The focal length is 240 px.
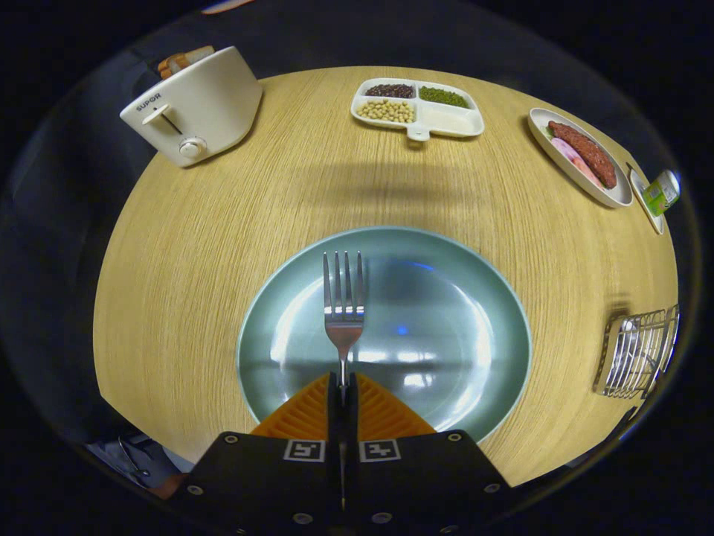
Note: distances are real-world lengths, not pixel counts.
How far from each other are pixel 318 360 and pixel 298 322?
1.47 inches

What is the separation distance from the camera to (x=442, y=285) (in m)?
0.177

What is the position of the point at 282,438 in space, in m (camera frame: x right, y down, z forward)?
(-0.027, 0.074, 0.068)

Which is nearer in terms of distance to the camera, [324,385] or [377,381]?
[324,385]

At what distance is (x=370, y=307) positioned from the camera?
18.0 centimetres

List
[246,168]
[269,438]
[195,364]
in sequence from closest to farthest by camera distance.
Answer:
[269,438] → [195,364] → [246,168]

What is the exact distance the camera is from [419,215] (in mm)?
209

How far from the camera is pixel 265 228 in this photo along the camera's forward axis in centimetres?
22.3

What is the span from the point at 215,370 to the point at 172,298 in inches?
4.18

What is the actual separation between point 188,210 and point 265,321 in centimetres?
20.8

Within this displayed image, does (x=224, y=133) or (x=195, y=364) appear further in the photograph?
(x=224, y=133)

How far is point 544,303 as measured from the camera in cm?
17.0

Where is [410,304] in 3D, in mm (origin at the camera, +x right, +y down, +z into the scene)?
(40, 31, 178)

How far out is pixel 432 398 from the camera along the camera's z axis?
0.513 ft

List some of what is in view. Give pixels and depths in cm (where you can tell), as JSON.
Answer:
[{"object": "tabletop", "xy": [196, 246], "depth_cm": 22.8}, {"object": "plate", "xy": [457, 268], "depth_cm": 17.2}, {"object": "wire holder", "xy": [638, 353]}, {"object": "fork", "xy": [343, 313], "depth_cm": 16.4}]

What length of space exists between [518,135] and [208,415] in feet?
1.793

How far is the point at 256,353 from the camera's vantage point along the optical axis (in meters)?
0.167

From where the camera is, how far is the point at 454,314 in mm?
171
